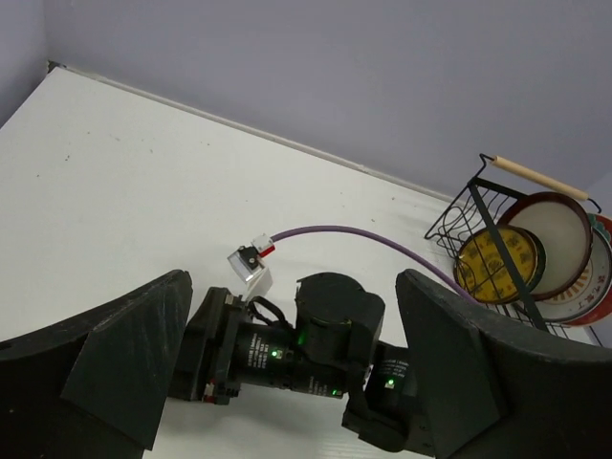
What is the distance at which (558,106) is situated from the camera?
762 millimetres

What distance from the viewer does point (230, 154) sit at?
66.4 cm

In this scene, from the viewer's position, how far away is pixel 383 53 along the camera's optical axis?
0.670 metres

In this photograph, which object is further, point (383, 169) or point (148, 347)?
point (383, 169)

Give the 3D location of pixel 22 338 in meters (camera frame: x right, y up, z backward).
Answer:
(-0.063, -0.023, -0.081)

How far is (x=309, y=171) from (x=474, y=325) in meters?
0.661

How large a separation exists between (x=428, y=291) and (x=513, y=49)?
0.739m

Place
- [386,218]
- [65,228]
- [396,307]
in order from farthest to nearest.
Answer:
1. [386,218]
2. [396,307]
3. [65,228]

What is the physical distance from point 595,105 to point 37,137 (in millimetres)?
1006

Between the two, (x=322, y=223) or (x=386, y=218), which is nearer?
(x=322, y=223)

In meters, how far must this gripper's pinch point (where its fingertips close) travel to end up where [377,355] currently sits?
0.222

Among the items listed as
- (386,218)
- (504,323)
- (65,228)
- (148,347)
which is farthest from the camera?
(386,218)

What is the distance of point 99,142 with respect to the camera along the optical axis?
0.553 metres

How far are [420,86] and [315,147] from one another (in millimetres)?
244

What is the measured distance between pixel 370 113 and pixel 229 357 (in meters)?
0.595

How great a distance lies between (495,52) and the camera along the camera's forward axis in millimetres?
674

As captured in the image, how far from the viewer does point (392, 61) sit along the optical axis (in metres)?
0.683

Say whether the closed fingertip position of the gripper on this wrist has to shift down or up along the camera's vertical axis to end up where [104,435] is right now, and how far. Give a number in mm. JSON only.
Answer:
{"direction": "down", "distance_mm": 31}

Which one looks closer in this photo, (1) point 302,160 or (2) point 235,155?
(2) point 235,155

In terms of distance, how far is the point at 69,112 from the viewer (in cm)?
56.5

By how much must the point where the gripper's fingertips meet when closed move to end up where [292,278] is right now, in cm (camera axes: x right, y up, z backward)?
(-1.8, -4.7, -39.2)

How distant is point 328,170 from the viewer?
762 millimetres

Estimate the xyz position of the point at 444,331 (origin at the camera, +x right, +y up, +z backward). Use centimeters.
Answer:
(3.7, -2.6, -10.2)

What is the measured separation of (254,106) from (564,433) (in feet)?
2.472

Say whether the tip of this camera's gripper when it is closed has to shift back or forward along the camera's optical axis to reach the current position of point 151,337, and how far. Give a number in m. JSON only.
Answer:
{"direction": "back", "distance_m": 0.037}

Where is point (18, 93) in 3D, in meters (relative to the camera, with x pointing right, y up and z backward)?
(-0.453, 0.221, -0.578)

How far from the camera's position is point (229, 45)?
2.135 feet
